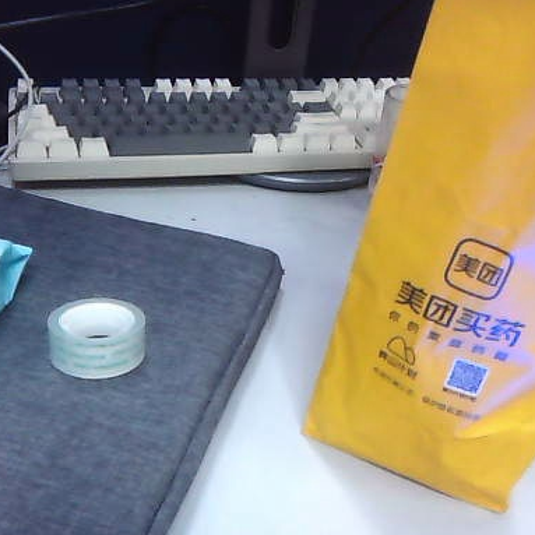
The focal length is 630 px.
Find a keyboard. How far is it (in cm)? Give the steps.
Position in the image: (111, 127)
Opposite edges: (9, 129), (373, 129)
Span in pixels = 373 - 9 = 364 px
Real span ≈ 31.8 cm
Depth = focal length · real span / span in pixels = 630 · 31.8 / 364 = 55.0 cm
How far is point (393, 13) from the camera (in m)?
0.651
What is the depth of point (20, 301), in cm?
34.1
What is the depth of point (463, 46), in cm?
20.0
